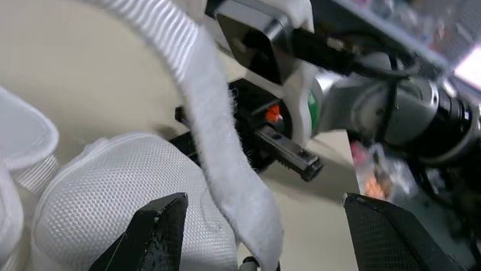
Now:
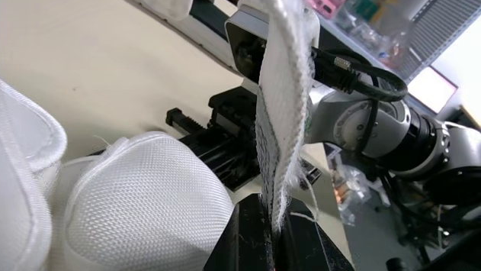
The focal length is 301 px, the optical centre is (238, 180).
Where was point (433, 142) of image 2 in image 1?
[467, 125]
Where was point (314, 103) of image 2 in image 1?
[324, 89]
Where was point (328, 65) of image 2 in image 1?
[320, 46]
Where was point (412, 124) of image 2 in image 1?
[440, 107]
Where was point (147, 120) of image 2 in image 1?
[157, 119]
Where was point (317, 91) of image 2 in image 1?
[326, 77]
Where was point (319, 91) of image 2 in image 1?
[329, 76]
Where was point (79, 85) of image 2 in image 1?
[91, 90]
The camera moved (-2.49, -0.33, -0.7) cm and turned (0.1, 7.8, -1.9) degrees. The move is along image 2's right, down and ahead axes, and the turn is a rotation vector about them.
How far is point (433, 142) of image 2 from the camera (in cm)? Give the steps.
In image 1: (467, 125)
Lens distortion: small
Corrected for the turn = (467, 125) rotated by (-0.1, -7.8, 1.9) degrees = (409, 137)
Shift in x = 409 - 433 = -24 px
Pixels from centre = 409 - 238 = 171 px
Depth = (focal length * move right - pixels from centre * move ahead) / shift = (301 * (-2.49) - 171 * (-0.7)) / (-24) = (-749.49 - (-119.7)) / (-24) = -629.79 / (-24) = 26.2 cm
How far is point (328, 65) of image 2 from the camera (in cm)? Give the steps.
In image 1: (320, 46)
Lens distortion: small
Corrected for the turn = (320, 46) rotated by (-0.1, -7.8, 1.9) degrees = (281, 52)
Shift in x = 281 - 328 = -47 px
Pixels from centre = 281 - 238 = 43 px
Depth = (focal length * move right - pixels from centre * move ahead) / shift = (301 * (-2.49) - 43 * (-0.7)) / (-47) = (-749.49 - (-30.1)) / (-47) = -719.39 / (-47) = 15.3 cm
